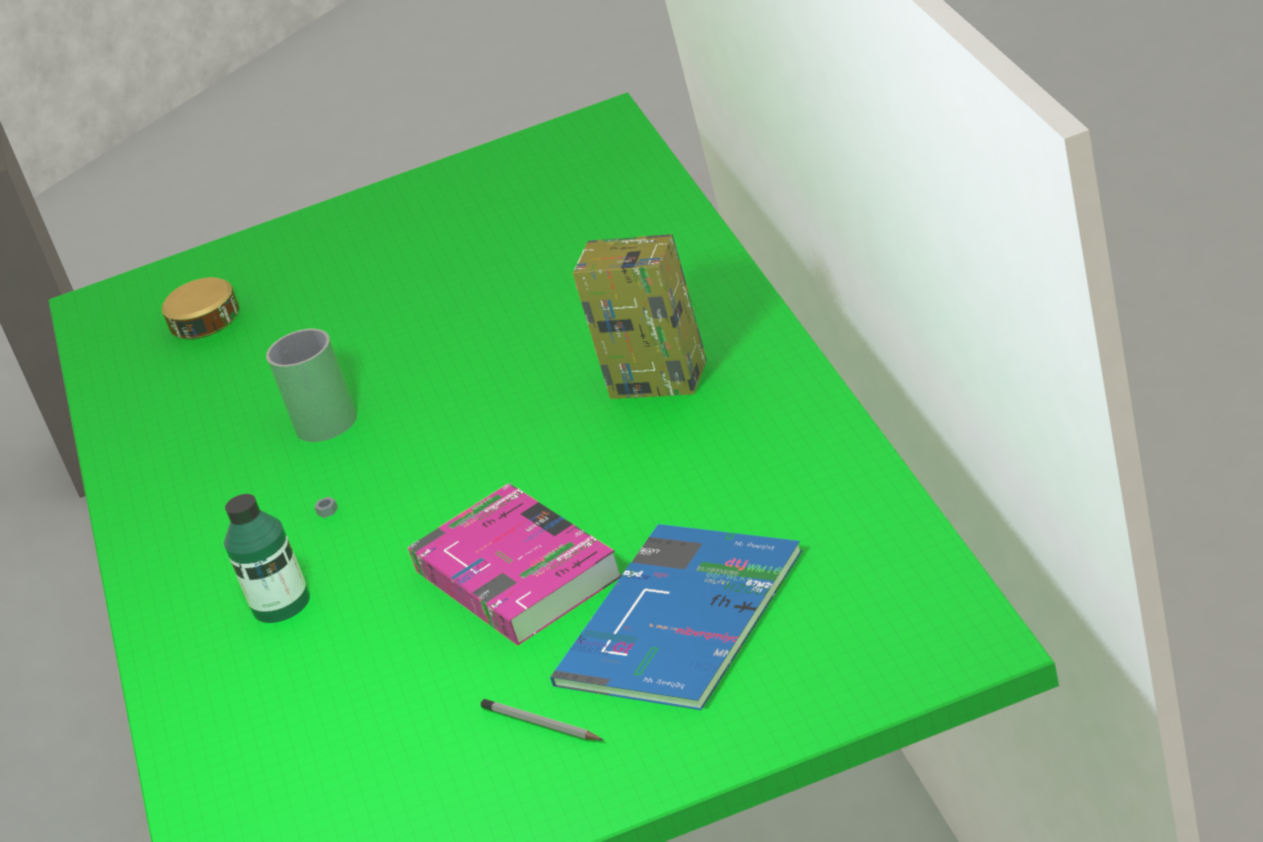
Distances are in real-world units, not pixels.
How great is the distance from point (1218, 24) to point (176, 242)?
7.114 ft

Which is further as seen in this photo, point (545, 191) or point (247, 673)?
point (545, 191)

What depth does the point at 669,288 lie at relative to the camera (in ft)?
8.041

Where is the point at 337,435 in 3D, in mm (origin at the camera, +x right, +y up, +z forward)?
(-310, -15, 2608)

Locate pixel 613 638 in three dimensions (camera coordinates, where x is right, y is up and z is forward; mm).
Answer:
(-16, -194, 2198)

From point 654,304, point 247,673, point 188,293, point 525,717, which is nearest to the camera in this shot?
point 525,717

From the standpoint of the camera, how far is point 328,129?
544.1cm

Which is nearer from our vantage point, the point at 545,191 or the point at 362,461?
the point at 362,461

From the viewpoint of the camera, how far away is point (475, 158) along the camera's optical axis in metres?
3.059

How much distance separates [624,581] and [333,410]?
0.477 meters

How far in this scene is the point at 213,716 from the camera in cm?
226.5

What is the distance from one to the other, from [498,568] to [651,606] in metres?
0.161

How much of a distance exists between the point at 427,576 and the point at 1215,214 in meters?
2.348

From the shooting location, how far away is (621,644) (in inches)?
86.17

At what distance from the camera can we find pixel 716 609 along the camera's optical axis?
86.46 inches

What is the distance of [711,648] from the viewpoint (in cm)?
215.4

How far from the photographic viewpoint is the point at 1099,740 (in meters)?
2.323

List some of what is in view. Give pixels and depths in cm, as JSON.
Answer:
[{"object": "bottle", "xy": [263, 561], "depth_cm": 232.1}, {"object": "box", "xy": [640, 316], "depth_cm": 246.6}]
